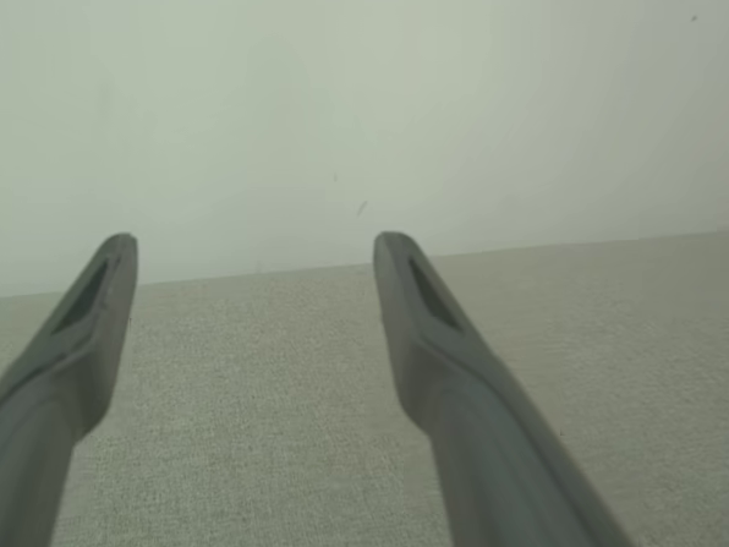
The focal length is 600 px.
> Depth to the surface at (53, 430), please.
2.8 inches.
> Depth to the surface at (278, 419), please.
12.9 inches.
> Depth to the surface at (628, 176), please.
30.8 inches.
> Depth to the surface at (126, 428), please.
12.2 inches.
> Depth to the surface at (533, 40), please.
26.7 inches.
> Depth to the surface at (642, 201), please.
31.7 inches.
